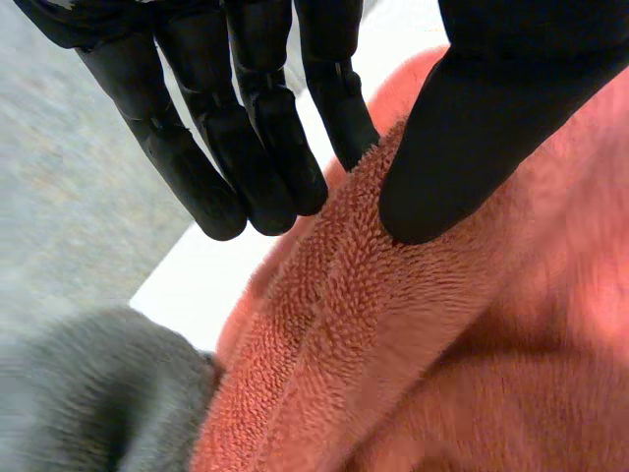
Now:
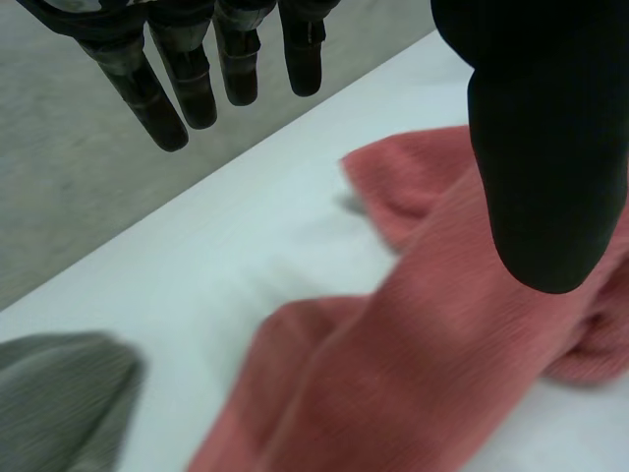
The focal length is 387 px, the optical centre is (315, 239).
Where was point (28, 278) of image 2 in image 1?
[137, 270]
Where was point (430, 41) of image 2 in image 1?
out of view
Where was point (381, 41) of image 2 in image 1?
out of view
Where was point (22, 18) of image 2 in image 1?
out of view
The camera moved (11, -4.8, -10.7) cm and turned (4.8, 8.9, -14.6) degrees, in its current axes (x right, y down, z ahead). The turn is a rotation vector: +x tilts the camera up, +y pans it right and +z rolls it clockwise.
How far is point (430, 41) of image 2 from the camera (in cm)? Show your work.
Match in image 1: out of view, so can't triangulate
Depth ≈ 77.0 cm
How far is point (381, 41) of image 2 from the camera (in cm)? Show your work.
Match in image 1: out of view, so can't triangulate
Depth ≈ 77.7 cm
